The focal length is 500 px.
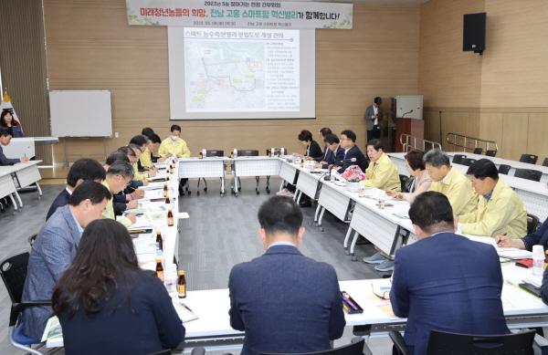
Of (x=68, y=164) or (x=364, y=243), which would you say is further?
(x=68, y=164)

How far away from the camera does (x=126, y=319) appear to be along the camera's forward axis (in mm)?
1778

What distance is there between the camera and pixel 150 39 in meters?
11.8

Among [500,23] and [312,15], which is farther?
[312,15]

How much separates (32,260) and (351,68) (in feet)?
37.0

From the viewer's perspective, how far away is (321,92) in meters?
12.7

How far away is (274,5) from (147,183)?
23.4ft

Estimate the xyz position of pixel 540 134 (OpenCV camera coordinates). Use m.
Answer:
(4.87, -0.79, 9.06)

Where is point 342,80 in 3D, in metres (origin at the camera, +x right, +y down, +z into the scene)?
(1.77, -2.51, 12.87)

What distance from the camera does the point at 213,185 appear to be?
35.5 feet

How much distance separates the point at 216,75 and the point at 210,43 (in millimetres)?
762

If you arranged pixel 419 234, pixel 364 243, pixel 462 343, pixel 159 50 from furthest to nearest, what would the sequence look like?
pixel 159 50
pixel 364 243
pixel 419 234
pixel 462 343

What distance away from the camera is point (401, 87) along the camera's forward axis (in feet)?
43.4

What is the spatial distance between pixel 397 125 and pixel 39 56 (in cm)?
887

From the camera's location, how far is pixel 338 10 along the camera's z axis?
12477 millimetres

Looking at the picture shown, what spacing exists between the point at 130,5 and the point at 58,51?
6.49ft

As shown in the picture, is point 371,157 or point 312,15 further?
point 312,15

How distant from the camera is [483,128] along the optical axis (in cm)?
1055

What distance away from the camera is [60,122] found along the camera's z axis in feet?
37.8

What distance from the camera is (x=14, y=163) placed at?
28.1ft

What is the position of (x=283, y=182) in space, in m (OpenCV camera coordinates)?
(0.20, 0.11, 10.10)

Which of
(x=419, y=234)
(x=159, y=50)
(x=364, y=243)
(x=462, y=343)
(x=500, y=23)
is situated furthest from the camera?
(x=159, y=50)

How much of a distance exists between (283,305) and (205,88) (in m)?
10.6
